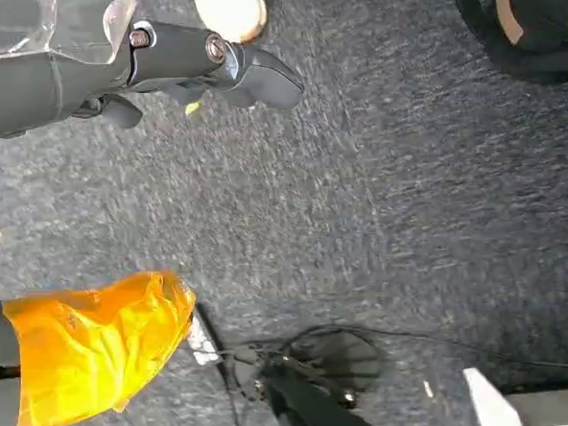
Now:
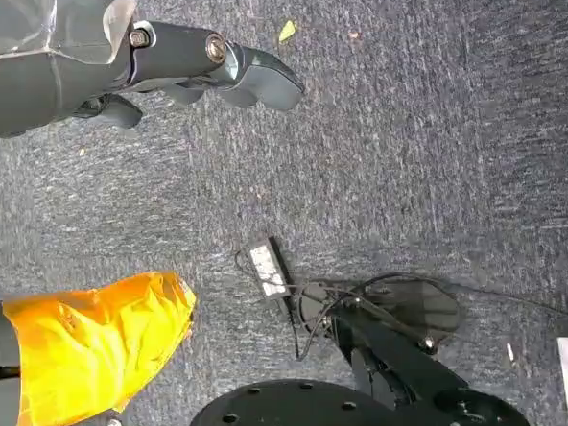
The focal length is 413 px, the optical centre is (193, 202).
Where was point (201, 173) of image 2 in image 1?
[122, 245]
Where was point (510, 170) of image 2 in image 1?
[400, 218]
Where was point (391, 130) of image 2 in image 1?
[296, 191]
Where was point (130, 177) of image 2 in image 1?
[52, 256]
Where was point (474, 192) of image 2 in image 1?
[374, 241]
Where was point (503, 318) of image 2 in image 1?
[417, 357]
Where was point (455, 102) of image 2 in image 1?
[345, 162]
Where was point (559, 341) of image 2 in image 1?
[465, 372]
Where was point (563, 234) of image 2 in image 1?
[451, 272]
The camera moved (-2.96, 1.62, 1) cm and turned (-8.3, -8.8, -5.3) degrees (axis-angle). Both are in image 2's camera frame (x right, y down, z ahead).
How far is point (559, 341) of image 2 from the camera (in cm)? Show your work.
Match in image 1: (465, 372)
Lens distortion: too large to triangulate
Depth by eye: about 54.9 cm
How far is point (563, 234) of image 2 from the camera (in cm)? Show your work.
Match in image 1: (451, 272)
Lens distortion: too large to triangulate
Depth by eye: about 54.4 cm
